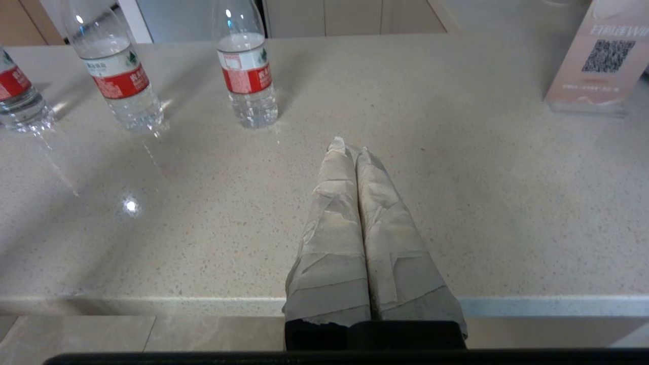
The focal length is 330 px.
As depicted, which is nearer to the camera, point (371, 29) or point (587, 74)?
point (587, 74)

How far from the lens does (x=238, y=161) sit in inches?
16.83

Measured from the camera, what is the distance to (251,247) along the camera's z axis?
33.3 centimetres

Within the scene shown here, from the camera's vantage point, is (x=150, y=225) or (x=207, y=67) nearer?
(x=150, y=225)

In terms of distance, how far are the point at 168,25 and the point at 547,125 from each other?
192.9 centimetres

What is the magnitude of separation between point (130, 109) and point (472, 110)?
49.3 centimetres

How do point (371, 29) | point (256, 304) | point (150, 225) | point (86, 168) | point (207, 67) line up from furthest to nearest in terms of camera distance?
point (371, 29)
point (207, 67)
point (86, 168)
point (150, 225)
point (256, 304)

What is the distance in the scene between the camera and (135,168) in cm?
42.7

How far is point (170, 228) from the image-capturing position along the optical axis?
0.354 meters

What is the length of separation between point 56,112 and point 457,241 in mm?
636

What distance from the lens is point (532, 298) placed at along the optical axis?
0.287 metres

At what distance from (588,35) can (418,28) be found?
819mm

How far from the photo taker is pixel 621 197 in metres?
0.361

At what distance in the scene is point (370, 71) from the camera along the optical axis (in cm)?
58.3

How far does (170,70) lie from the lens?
0.626 metres

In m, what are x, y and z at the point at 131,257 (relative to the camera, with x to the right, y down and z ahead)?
(-0.198, 0.074, 0.330)

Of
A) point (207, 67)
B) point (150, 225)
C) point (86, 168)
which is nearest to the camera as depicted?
point (150, 225)

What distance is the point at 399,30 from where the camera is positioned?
1.524 metres

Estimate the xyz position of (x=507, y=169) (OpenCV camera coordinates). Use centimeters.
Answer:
(22.1, -1.9, 39.8)

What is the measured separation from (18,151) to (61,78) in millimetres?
229

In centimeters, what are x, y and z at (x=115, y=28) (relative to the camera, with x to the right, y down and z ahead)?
(-26.0, -19.2, 40.0)

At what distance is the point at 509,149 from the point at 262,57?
13.37 inches

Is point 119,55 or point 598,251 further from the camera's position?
point 119,55
